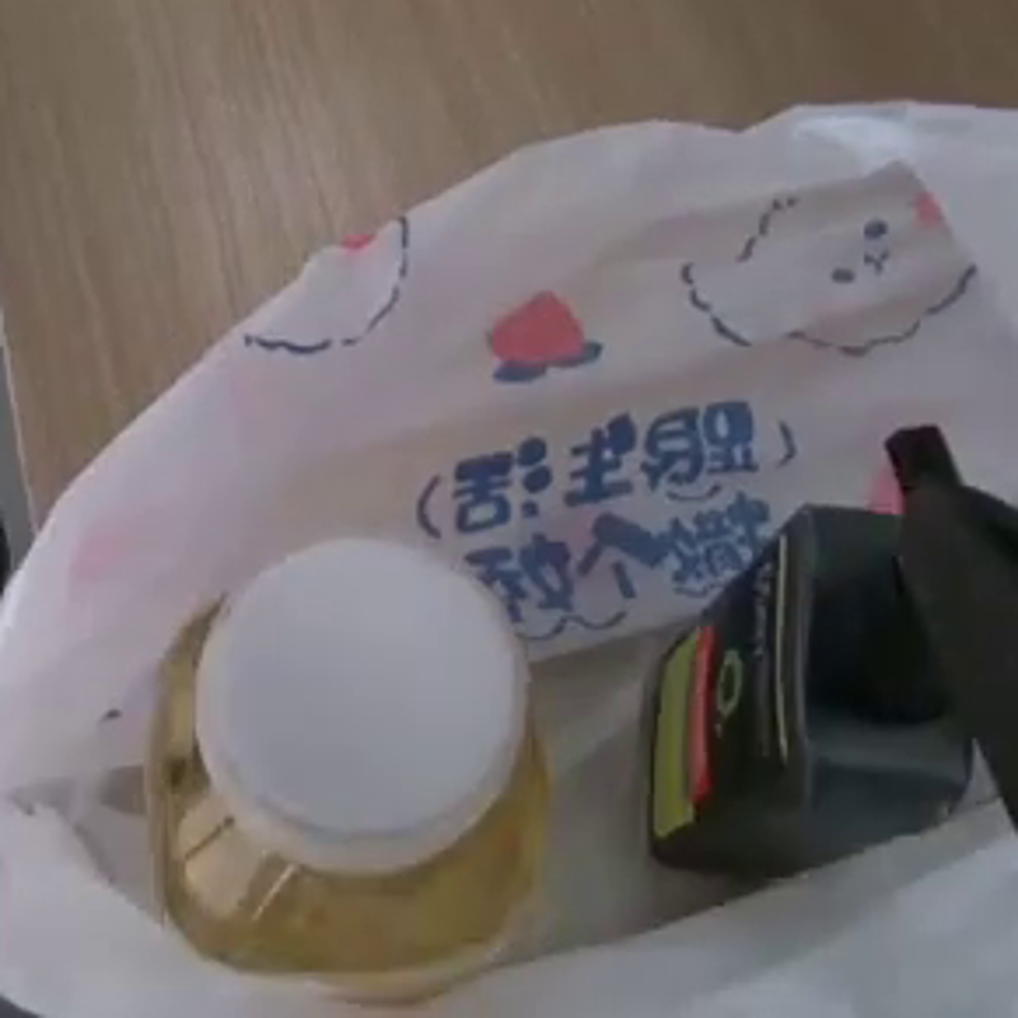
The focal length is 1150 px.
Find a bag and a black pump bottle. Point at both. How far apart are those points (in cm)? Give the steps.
Bag: pixel (711, 341), depth: about 30.5 cm
Black pump bottle: pixel (806, 687), depth: about 20.7 cm
Offset in the image plane: about 8.5 cm
Depth offset = 30.5 - 20.7 = 9.8 cm
Total distance = sqrt(offset in the image plane^2 + depth offset^2) = sqrt(8.5^2 + 9.8^2) = 13.0 cm
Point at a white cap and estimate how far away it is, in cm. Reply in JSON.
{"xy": [344, 767], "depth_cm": 12.5}
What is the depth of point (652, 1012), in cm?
20.3
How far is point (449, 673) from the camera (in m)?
0.13
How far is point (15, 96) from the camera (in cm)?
37.6
